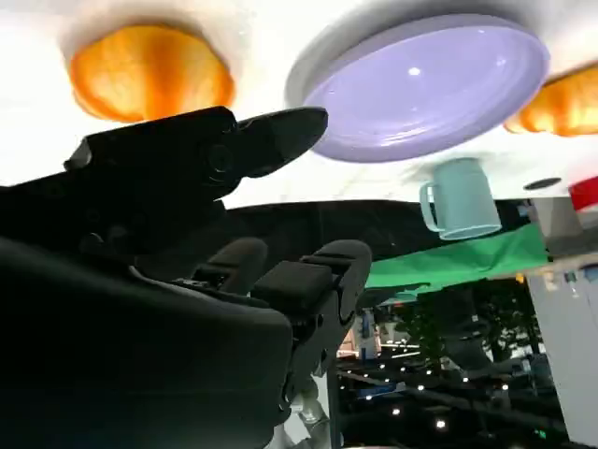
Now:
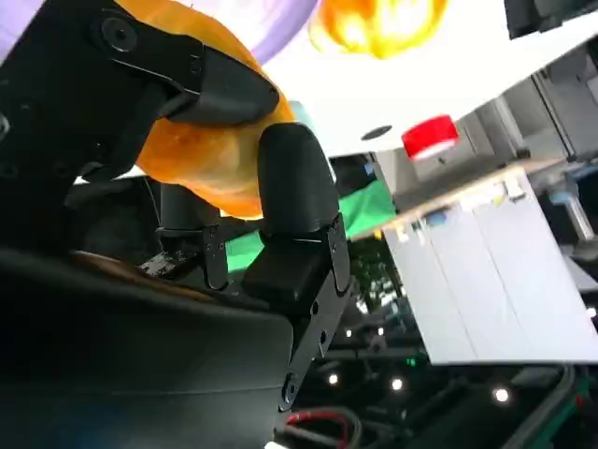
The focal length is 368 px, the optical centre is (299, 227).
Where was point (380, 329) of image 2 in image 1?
[505, 385]
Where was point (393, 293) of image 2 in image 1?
[528, 347]
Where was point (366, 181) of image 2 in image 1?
[518, 223]
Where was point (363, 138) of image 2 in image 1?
[527, 187]
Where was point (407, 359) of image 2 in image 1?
[536, 430]
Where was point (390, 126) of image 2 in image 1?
[558, 179]
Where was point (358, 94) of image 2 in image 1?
[532, 154]
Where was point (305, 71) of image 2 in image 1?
[489, 139]
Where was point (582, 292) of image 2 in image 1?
out of view
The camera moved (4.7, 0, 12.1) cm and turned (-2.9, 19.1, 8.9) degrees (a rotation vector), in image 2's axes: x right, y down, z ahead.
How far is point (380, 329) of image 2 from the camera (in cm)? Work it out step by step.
Match in image 1: (505, 385)
Lens distortion: small
Without the rotation = (505, 385) rotated by (2.9, -19.1, -8.9) degrees = (380, 326)
Shift in y = 326 - 329 = -3 px, too small to triangulate
Estimated depth ≈ 425.4 cm
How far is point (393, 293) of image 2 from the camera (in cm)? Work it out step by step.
Match in image 1: (528, 347)
Lens distortion: small
Without the rotation = (528, 347) rotated by (2.9, -19.1, -8.9) degrees = (393, 289)
Shift in y = 289 - 293 = -4 px, too small to triangulate
Estimated depth ≈ 420.7 cm
